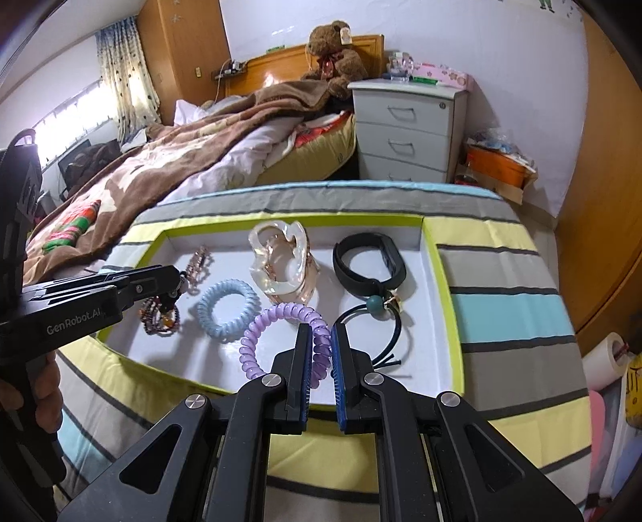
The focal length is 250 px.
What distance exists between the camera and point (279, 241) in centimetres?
19.6

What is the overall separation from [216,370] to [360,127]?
971 mm

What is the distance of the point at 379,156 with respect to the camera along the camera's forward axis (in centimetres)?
90.1

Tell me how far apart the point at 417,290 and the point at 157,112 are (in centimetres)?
287.4

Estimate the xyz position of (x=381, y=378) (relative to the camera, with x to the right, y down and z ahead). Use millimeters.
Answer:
(21, 37, 76)

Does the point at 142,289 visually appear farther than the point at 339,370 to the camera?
Yes

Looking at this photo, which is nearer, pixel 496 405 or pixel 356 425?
pixel 356 425

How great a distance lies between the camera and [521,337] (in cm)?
13.9

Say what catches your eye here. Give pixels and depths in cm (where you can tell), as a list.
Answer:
- purple spiral hair tie (277, 317)
- blue spiral hair tie (228, 305)
- teal bead (375, 306): 16.8 cm
- black band (369, 261)

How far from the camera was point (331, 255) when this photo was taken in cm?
22.0

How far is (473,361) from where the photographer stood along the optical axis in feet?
0.452

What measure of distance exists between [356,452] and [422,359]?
0.240 feet

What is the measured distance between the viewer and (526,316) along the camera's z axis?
0.148 meters

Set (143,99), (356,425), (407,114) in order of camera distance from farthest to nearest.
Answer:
(143,99) → (407,114) → (356,425)

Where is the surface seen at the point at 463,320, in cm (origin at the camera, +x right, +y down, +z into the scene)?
(10.8, 3.8, 16.1)

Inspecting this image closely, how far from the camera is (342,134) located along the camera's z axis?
87.2 cm

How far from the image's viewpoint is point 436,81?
71.2 centimetres

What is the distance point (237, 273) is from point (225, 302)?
0.107 ft
